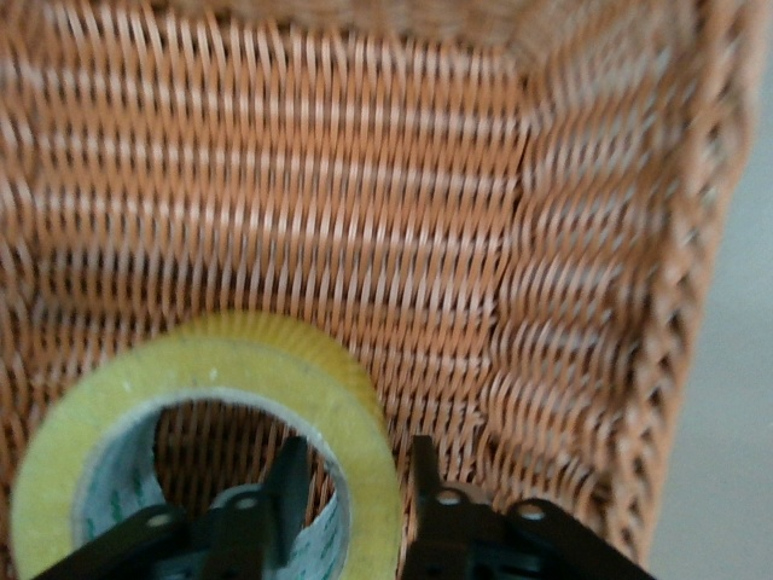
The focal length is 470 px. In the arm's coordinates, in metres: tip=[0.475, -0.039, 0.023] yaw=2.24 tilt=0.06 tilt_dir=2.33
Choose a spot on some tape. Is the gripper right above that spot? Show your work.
Tape: pixel (87, 474)
Going straight down, the gripper lands at: (358, 462)
Gap right in the image ~ -0.075 m
Gap up in the image ~ 0.015 m (as if seen from straight overhead; perspective puts the point's pixel below the landing spot)
Image right, in the arm's axes = (cos(yaw), sin(yaw)) = (cos(2.24), sin(2.24)) = (-0.620, 0.784)
Image up, in the arm's axes = (-sin(yaw), cos(yaw)) = (-0.784, -0.620)
Move = gap right * image right + gap up * image up = -0.075 * (-0.620, 0.784) + 0.015 * (-0.784, -0.620) = (0.035, -0.068) m
Goal = tip + move = (0.475, -0.039) + (0.035, -0.068) = (0.510, -0.107) m
Length of the move = sqrt(0.035**2 + (-0.068)**2) = 0.076 m
Lined up (within 0.02 m)? 0.076 >= 0.02, so no
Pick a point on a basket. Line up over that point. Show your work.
Basket: pixel (478, 187)
Going straight down, the gripper lands at: (358, 462)
Gap right in the image ~ 0.046 m
Gap up in the image ~ 0.096 m
Image right, in the arm's axes = (cos(yaw), sin(yaw)) = (cos(2.24), sin(2.24)) = (-0.620, 0.784)
Image up, in the arm's axes = (-sin(yaw), cos(yaw)) = (-0.784, -0.620)
Move = gap right * image right + gap up * image up = 0.046 * (-0.620, 0.784) + 0.096 * (-0.784, -0.620) = (-0.104, -0.023) m
Goal = tip + move = (0.475, -0.039) + (-0.104, -0.023) = (0.371, -0.062) m
Length of the move = sqrt((-0.104)**2 + (-0.023)**2) = 0.107 m
Lined up before moving (within 0.02 m)? 0.107 >= 0.02, so no
